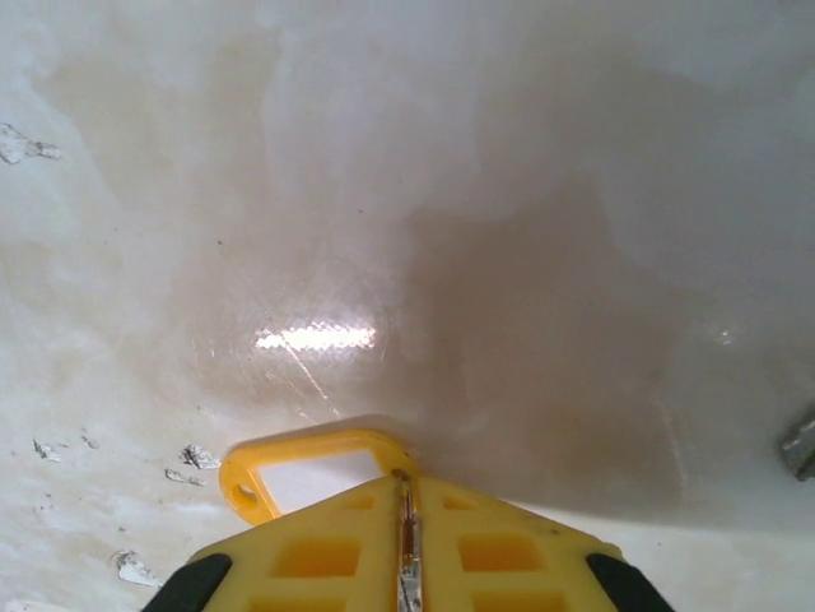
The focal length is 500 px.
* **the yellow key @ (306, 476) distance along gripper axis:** 10 mm
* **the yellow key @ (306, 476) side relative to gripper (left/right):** Left
